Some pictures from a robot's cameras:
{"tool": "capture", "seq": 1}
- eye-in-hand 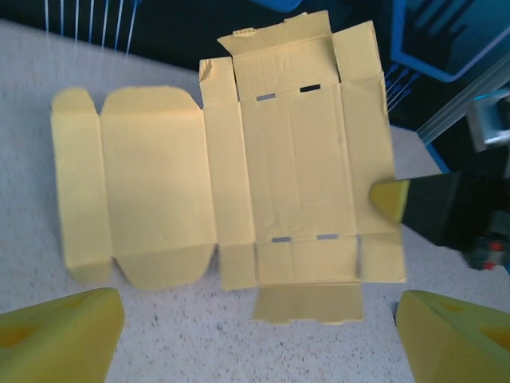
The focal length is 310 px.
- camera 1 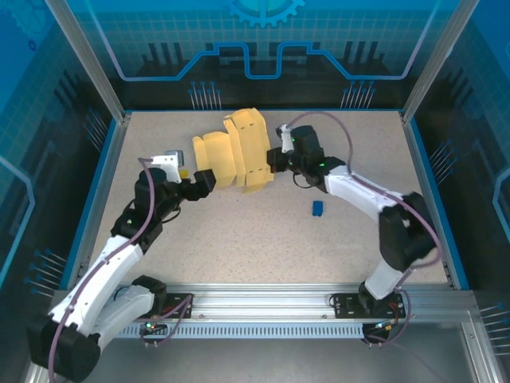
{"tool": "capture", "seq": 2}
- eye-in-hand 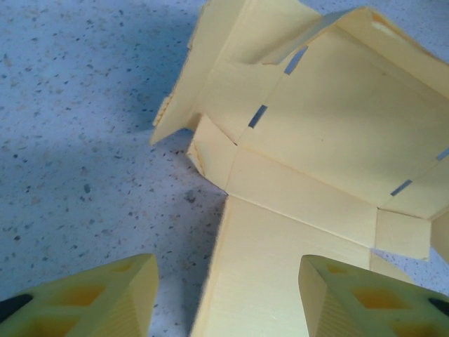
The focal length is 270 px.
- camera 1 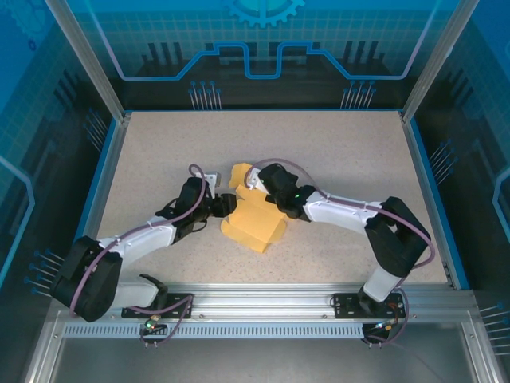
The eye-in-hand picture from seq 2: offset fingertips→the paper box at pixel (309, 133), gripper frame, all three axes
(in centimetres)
5.7 cm to the right, then 0.6 cm up, then 11.9 cm forward.

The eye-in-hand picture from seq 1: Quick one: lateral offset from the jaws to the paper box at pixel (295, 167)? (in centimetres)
3.4 cm to the right.

